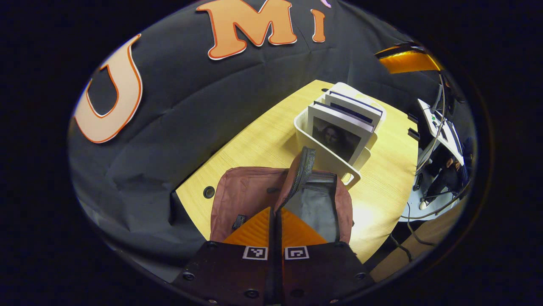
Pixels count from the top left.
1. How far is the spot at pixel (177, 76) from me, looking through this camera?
Roughly 20.6 centimeters
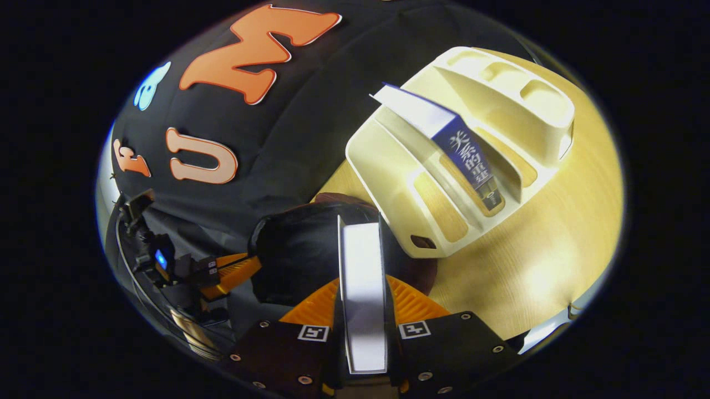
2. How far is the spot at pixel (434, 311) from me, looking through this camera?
Roughly 7.9 centimeters
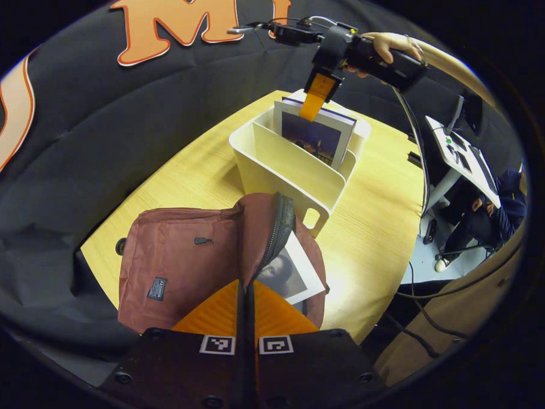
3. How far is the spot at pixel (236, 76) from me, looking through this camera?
Roughly 51.2 centimeters
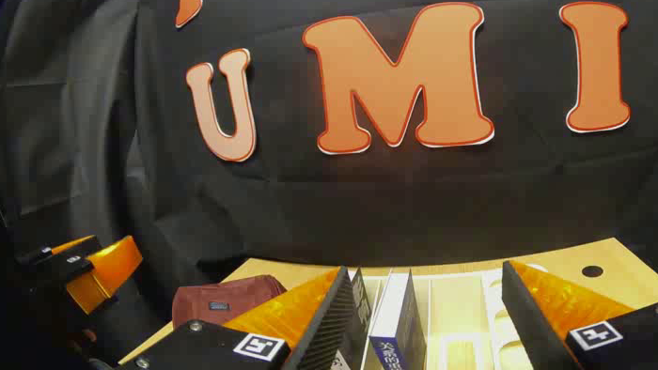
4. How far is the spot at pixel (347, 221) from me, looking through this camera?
Roughly 72.4 centimeters
